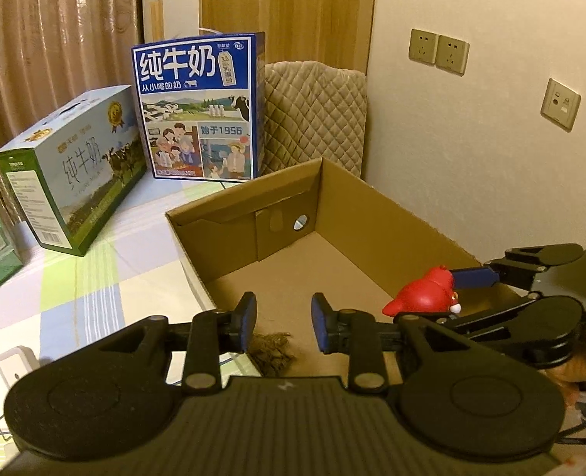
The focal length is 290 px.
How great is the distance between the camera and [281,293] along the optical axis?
1.184ft

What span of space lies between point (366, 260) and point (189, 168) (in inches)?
14.65

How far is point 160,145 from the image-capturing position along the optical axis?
1.610ft

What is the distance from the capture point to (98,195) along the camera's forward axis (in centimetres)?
40.7

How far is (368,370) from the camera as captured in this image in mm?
66

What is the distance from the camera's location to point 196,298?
338mm

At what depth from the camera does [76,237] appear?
1.168 feet

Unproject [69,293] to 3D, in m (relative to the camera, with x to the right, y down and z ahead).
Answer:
(-0.328, 0.085, 0.323)

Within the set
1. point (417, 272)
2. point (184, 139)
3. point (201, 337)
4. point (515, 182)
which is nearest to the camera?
point (201, 337)

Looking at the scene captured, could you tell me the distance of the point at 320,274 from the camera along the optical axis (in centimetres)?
38.7

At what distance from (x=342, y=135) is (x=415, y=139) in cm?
21.0

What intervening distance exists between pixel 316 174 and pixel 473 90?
503 millimetres

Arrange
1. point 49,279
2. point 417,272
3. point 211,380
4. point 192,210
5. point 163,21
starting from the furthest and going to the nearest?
point 163,21 > point 49,279 > point 417,272 > point 192,210 > point 211,380

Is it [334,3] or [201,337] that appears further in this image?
[334,3]

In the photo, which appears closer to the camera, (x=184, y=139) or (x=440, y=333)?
(x=440, y=333)

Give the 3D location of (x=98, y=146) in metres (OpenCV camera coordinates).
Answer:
(-0.323, -0.150, 0.382)

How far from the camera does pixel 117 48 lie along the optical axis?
0.90 m

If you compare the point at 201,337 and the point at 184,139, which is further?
the point at 184,139

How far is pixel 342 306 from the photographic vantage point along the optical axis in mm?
351

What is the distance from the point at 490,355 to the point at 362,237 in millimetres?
307

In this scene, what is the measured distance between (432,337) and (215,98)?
0.47 meters

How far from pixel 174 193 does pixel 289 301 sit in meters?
0.32

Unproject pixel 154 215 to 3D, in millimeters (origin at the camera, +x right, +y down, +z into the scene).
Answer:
(-242, -38, 460)
